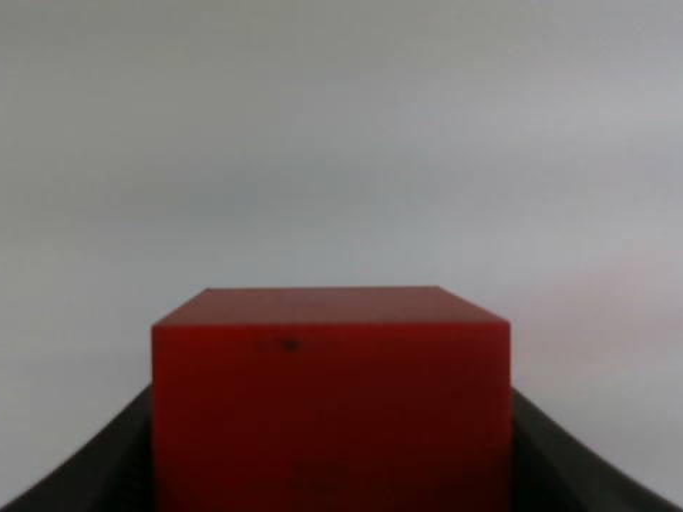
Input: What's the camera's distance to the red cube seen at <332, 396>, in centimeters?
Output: About 9.3 centimeters from the camera.
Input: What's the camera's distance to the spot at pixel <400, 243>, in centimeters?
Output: About 25.7 centimeters from the camera.
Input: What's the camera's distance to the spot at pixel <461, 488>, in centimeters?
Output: About 9.6 centimeters from the camera.
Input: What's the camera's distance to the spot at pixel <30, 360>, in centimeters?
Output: About 26.8 centimeters from the camera.
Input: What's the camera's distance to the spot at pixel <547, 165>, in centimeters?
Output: About 25.3 centimeters from the camera.
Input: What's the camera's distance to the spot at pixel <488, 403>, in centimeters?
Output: About 9.7 centimeters from the camera.
